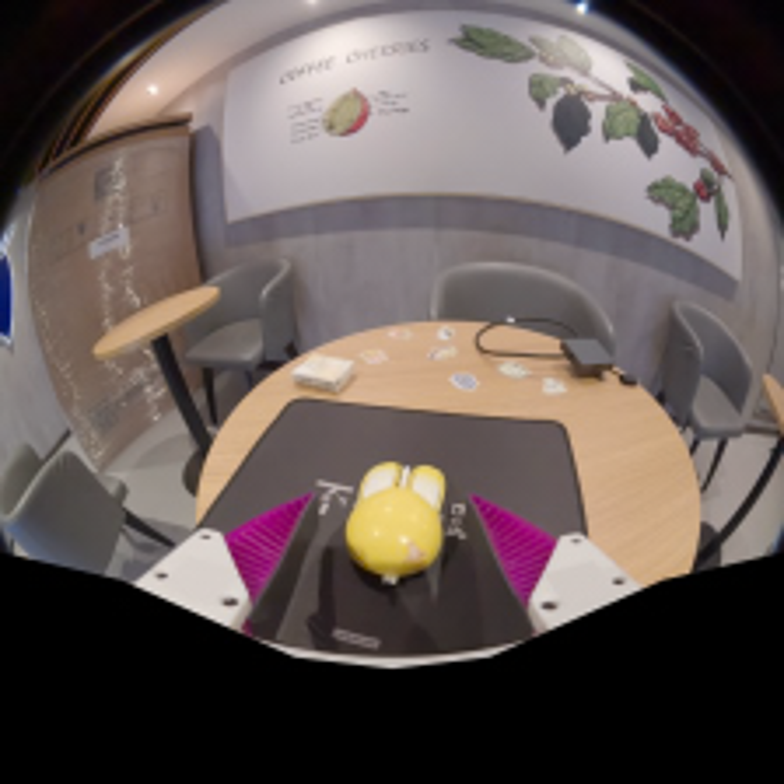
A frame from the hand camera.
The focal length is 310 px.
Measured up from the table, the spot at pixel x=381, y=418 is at 0.00 m.
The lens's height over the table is 0.20 m.
